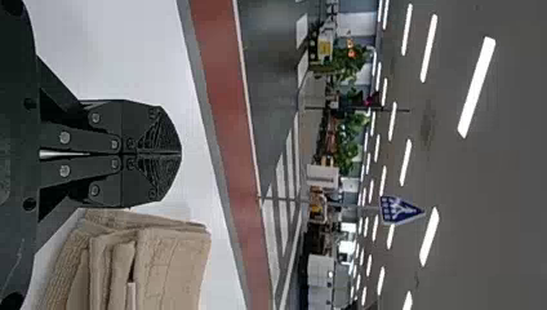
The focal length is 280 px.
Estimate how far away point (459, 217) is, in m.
3.879
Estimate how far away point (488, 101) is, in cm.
326.4
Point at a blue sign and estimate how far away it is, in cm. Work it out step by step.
Location: (399, 209)
Opposite edges: (381, 210), (422, 210)
Apparent size = 422 − 381 = 41 px
Physical size ≈ 46.1 cm
Distance = focal length × physical size / apparent size = 280 × 46.1 / 41 = 314.8 cm
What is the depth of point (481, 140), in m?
3.385
